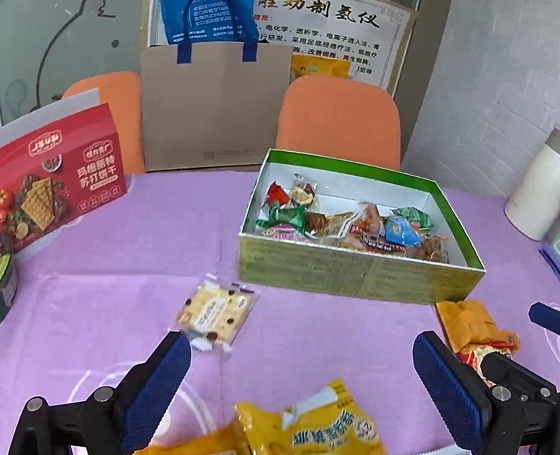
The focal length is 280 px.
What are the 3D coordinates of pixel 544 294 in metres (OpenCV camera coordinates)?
(0.470, 0.107, 0.332)

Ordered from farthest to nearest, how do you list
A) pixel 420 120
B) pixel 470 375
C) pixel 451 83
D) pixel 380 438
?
1. pixel 420 120
2. pixel 451 83
3. pixel 380 438
4. pixel 470 375

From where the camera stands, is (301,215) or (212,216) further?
(212,216)

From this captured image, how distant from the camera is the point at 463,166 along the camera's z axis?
80.5 cm

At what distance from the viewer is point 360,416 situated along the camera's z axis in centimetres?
18.2

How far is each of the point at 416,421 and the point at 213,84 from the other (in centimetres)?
83.0

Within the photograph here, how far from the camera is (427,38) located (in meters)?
0.824

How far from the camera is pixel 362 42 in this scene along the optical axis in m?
0.861

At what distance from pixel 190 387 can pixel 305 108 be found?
0.680 meters

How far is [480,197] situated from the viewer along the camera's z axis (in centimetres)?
57.2

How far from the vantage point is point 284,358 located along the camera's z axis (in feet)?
0.798

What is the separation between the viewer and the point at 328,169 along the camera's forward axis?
439mm

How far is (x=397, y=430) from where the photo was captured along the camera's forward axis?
7.38 inches

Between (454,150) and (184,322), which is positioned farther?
(454,150)

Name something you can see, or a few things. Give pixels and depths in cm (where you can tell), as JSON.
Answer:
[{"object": "orange packet", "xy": [468, 326], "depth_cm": 24.4}, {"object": "red cracker box", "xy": [54, 181]}, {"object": "white thermos", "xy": [547, 187]}, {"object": "clear-wrapped biscuit", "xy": [215, 310]}, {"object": "green-rimmed box", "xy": [360, 274], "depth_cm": 28.1}]

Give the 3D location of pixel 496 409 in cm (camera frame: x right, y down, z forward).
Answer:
(5.8, 4.8, 4.8)

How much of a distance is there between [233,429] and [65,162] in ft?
1.295

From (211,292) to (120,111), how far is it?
2.393 ft
